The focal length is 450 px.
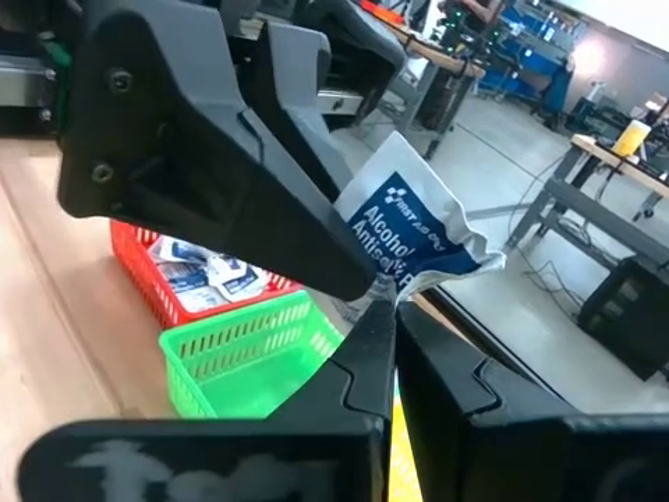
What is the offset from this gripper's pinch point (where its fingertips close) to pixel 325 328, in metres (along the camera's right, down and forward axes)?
(-0.024, 0.048, 0.280)

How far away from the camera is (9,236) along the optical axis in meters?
0.379

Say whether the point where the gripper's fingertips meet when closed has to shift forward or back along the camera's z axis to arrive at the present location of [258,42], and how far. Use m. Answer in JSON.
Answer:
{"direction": "forward", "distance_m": 0.018}

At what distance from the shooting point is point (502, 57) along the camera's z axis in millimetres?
4805

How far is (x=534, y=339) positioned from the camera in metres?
2.270

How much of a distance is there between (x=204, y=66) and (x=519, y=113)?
5519mm

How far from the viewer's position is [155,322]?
1.197 feet

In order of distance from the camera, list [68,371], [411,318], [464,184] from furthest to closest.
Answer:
1. [464,184]
2. [68,371]
3. [411,318]

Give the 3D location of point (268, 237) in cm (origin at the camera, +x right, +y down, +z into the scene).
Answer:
(-1.6, -0.3, 11.1)

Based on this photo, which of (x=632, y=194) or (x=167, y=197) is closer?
(x=167, y=197)

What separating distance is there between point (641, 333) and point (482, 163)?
226.2 centimetres

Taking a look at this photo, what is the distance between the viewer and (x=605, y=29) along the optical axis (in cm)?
409.4

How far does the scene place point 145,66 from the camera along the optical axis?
10.2 cm

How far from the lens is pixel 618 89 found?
4.103m

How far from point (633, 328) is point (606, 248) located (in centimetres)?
74.9

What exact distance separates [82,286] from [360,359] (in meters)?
0.354

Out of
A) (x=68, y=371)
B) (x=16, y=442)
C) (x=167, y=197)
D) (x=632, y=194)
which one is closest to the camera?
(x=167, y=197)

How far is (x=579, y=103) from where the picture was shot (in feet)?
14.272

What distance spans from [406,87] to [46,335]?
11.441 ft

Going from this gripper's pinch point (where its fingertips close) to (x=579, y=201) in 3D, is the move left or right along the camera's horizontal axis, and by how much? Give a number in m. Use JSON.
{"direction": "right", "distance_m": 1.483}

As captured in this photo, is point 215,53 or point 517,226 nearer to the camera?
point 215,53

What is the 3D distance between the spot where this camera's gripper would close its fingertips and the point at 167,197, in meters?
0.069

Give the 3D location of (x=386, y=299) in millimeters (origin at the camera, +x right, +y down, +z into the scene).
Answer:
(12, 11, 105)

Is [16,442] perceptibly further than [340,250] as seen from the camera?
Yes

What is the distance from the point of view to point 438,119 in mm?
3720

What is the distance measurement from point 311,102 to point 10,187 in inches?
16.05

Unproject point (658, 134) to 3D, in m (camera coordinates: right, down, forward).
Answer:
(2.143, -0.769, 2.841)
